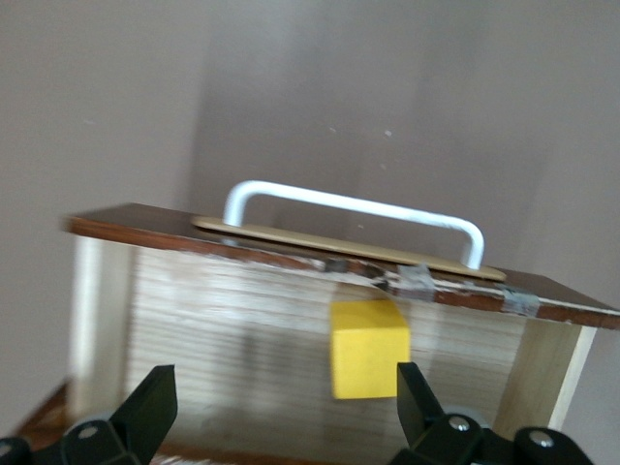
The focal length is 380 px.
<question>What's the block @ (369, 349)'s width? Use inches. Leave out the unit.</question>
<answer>1.9</answer>
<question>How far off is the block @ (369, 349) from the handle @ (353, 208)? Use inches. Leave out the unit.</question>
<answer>3.4</answer>
